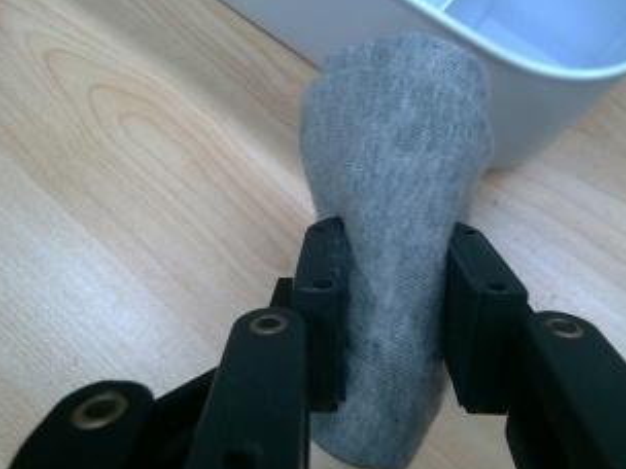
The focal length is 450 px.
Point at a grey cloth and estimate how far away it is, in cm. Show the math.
Position in the image: (398, 142)
Edge pixels: (392, 38), (409, 459)
Apparent span = sqrt((409 - 392)^2 + (459 - 38)^2) = 421 px
True span ≈ 8.1 cm
Depth = focal length * true span / apparent span = 450 * 8.1 / 421 = 8.7 cm
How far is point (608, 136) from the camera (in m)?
0.20
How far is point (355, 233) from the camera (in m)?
0.09
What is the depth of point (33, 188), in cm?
19.2
